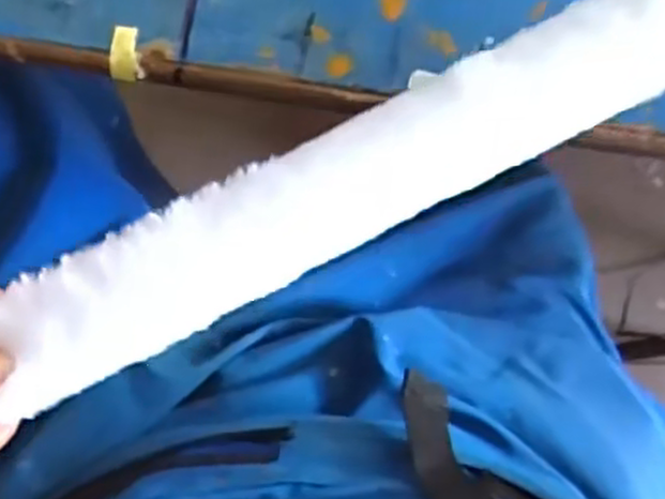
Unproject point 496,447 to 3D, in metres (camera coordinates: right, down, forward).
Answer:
(0.075, 0.093, 0.362)

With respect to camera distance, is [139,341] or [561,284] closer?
[139,341]

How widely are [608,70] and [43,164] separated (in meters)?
0.29

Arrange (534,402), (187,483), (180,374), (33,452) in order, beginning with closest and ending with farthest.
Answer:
1. (187,483)
2. (33,452)
3. (180,374)
4. (534,402)

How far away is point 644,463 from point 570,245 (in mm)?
161

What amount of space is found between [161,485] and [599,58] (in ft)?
0.65

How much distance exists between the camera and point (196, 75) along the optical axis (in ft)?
1.01

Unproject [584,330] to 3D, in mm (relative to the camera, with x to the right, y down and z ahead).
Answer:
(146, 50, 476)

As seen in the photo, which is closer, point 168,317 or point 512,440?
point 168,317

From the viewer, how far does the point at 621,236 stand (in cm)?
113.5

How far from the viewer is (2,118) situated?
41.7 centimetres

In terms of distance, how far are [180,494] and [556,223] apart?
34.0cm

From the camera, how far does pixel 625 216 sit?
1.13 metres

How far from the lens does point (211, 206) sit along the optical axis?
233mm

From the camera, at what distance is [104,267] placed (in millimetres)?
225

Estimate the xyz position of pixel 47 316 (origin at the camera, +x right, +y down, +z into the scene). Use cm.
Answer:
(-8.4, 2.0, 22.3)

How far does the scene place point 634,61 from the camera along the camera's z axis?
24.6cm

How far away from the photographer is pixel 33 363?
225mm

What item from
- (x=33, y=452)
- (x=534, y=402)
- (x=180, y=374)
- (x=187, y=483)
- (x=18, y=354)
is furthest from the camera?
(x=534, y=402)

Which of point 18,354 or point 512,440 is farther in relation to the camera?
point 512,440

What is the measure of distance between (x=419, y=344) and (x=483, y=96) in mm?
172

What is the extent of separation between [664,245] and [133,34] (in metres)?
0.96

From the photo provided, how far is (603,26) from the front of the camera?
24.3 cm
